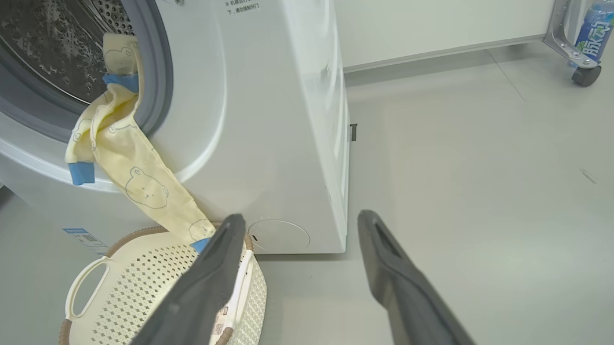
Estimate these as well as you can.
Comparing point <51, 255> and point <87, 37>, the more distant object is point <51, 255>.
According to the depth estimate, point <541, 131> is 686 mm from the camera.
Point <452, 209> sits 580 mm from the camera.
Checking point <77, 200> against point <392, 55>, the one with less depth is point <77, 200>.
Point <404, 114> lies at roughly 863 mm from the camera.
